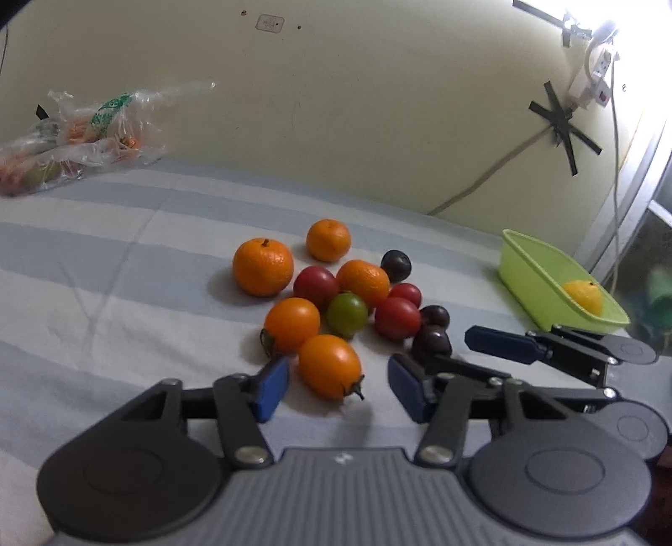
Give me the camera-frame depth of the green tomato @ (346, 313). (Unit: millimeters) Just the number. 184
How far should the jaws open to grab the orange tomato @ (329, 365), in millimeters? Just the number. 31
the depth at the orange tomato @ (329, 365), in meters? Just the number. 0.145
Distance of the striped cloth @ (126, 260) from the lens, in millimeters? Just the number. 183
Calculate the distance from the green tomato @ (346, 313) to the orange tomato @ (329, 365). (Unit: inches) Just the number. 1.8
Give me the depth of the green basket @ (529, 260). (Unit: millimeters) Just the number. 287
